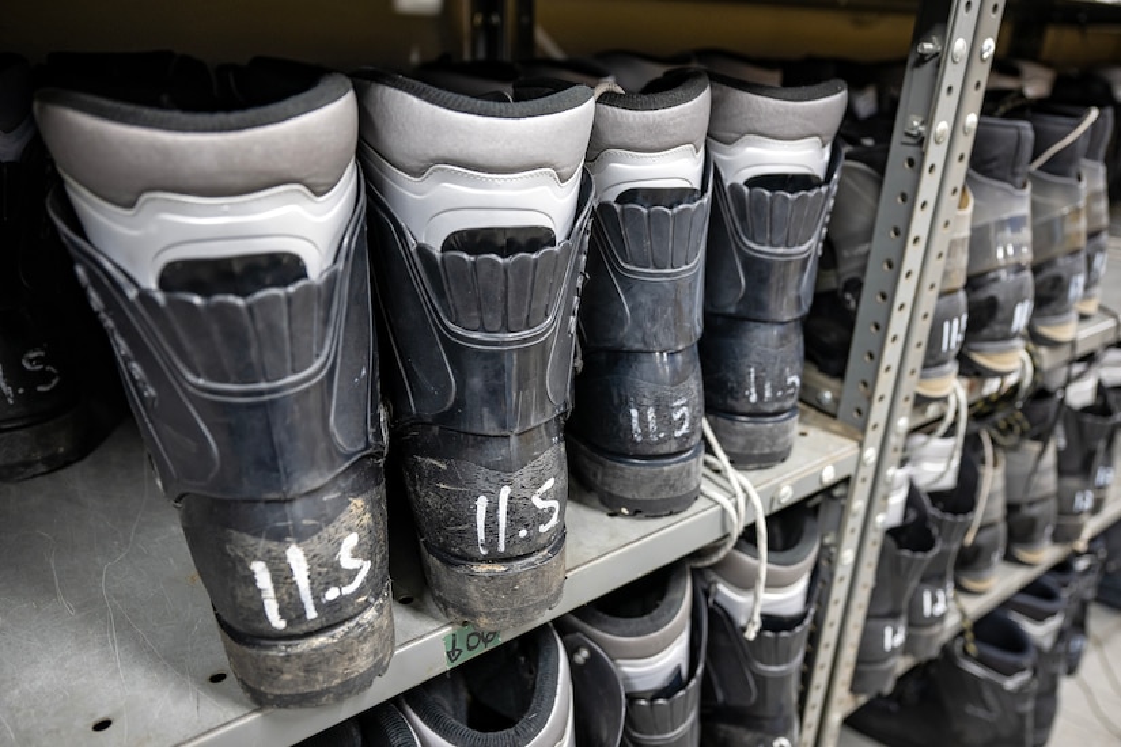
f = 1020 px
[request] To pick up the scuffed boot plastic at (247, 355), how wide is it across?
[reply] 12.0 centimeters.
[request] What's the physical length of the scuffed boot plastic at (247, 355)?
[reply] 29.5 centimeters.
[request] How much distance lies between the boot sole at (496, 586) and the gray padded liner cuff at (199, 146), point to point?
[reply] 30.8 centimeters.
